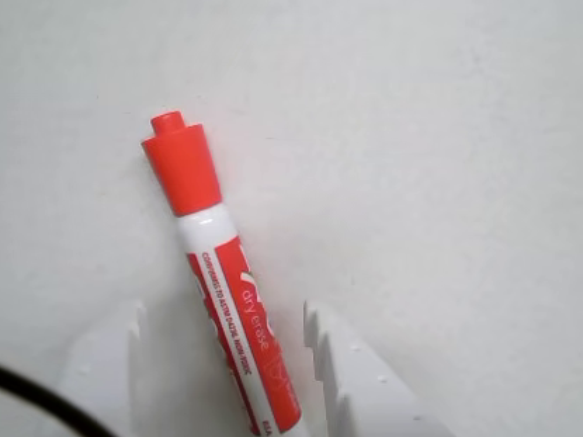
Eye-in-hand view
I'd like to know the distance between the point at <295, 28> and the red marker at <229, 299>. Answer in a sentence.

The distance separating the point at <295, 28> and the red marker at <229, 299> is roughly 8.1 cm.

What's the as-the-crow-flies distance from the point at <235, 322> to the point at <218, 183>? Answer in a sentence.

The 3D distance between the point at <235, 322> and the point at <218, 183> comes to 4.3 cm.

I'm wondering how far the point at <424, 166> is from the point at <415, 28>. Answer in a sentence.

distance from the point at <415, 28> to the point at <424, 166> is roughly 3.8 cm

